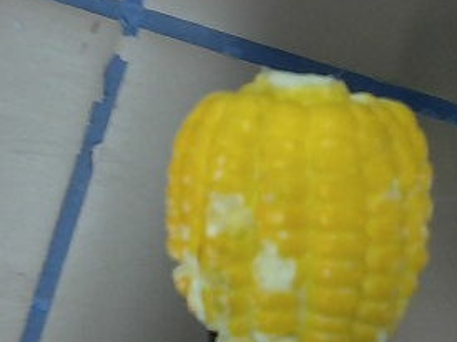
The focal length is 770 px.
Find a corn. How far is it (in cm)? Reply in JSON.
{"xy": [298, 176], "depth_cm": 12.5}
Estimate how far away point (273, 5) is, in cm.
36.5
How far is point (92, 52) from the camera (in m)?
0.373
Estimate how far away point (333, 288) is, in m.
0.123
